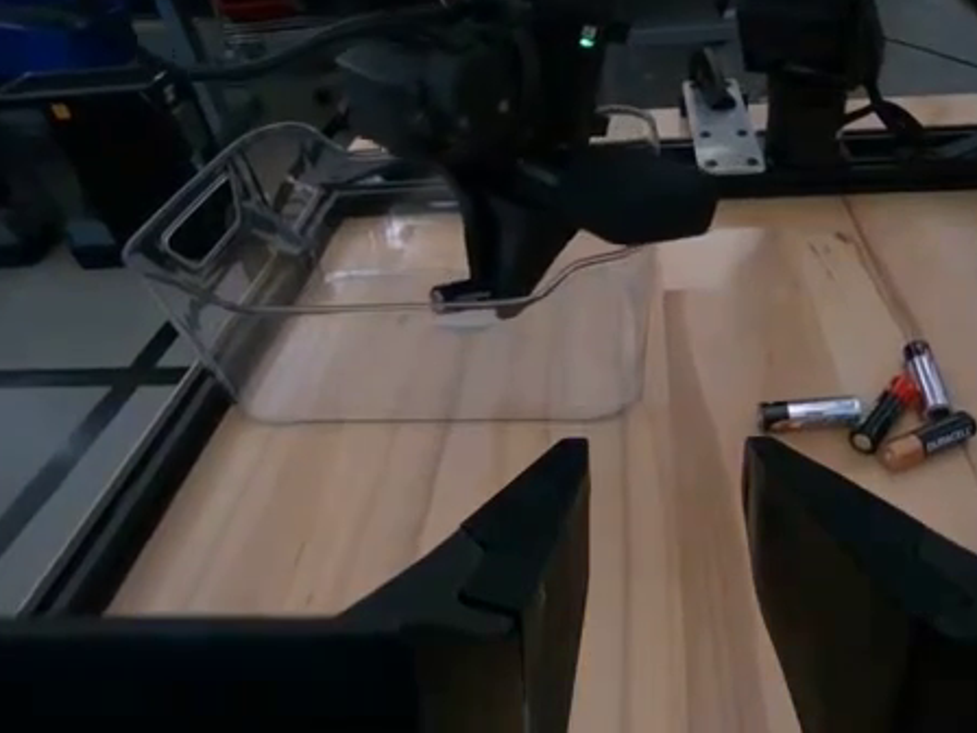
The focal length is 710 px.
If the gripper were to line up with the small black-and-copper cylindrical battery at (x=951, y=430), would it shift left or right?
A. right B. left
A
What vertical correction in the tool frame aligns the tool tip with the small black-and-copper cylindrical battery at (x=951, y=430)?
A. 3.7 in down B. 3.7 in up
A
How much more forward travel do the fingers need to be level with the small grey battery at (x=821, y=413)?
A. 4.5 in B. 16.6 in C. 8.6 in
C
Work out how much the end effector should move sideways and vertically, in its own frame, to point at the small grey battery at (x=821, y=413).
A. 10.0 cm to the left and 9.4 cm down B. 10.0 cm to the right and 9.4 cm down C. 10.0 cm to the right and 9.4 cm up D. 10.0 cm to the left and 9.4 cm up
B
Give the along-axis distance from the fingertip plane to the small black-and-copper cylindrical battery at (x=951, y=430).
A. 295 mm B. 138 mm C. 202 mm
C
